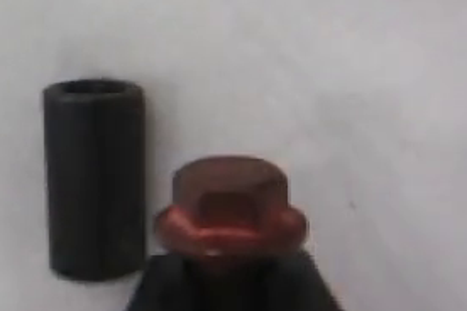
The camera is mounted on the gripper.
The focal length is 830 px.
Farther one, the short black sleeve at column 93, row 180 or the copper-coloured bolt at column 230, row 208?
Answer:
the short black sleeve
